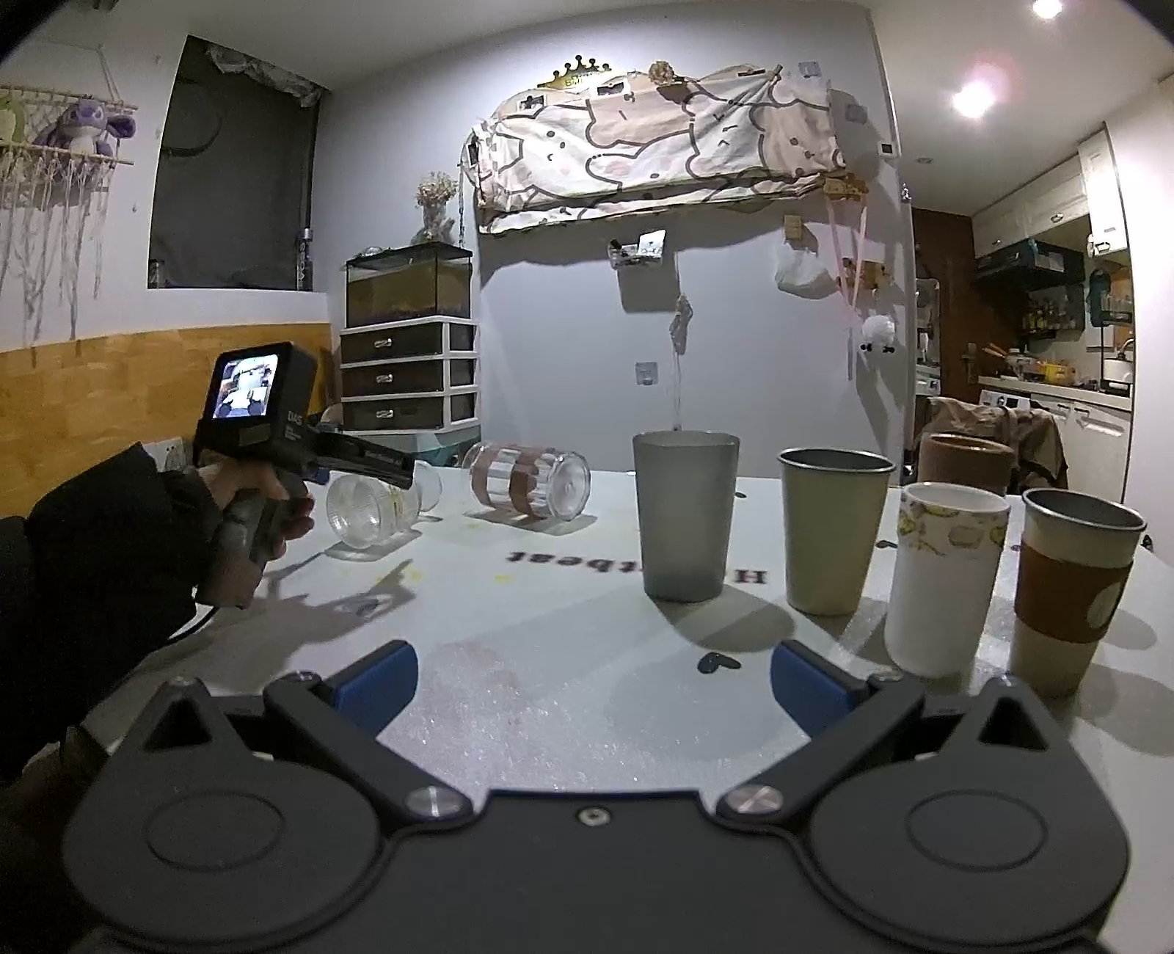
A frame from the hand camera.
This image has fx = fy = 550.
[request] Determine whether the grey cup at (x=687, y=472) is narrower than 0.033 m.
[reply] No
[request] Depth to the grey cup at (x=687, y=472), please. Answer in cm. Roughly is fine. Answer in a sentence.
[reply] The grey cup at (x=687, y=472) has a depth from the camera of 35 cm.
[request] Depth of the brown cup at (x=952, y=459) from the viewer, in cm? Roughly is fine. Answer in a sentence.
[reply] The brown cup at (x=952, y=459) appears at a camera distance of 31 cm.
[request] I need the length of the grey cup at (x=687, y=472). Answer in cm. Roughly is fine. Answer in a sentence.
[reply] The longest visible dimension of the grey cup at (x=687, y=472) is 13 cm.
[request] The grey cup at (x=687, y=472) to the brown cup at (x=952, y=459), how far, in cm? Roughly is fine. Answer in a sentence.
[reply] Between the grey cup at (x=687, y=472) and the brown cup at (x=952, y=459), the distance is 19 cm.
